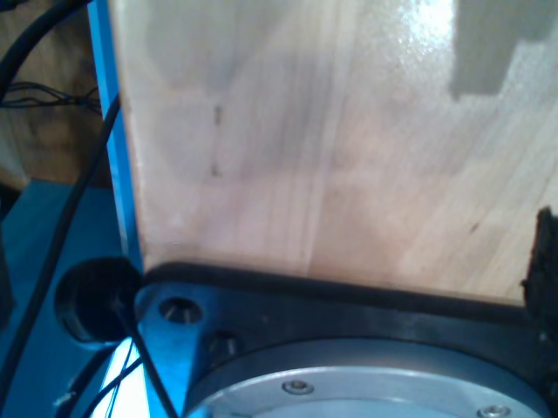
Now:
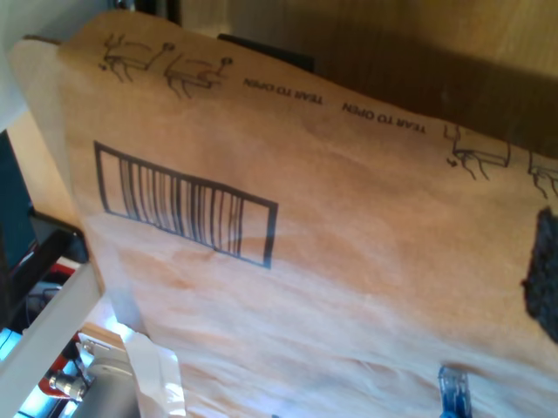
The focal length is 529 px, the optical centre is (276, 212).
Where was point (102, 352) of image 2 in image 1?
out of view
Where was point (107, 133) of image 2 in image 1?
out of view
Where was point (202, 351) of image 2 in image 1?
out of view
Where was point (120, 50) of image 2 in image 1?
out of view
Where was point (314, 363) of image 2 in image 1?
out of view
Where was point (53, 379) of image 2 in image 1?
out of view
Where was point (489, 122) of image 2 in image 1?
out of view
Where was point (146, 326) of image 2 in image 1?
out of view
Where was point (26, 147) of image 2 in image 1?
out of view
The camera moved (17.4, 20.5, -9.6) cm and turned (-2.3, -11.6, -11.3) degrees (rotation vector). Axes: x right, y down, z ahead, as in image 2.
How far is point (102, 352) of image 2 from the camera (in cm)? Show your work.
Same point in image 1: out of view, so can't triangulate
Depth by eye ≈ 61.1 cm
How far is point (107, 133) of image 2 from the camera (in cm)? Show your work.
Same point in image 1: out of view, so can't triangulate
Depth by eye ≈ 19.4 cm
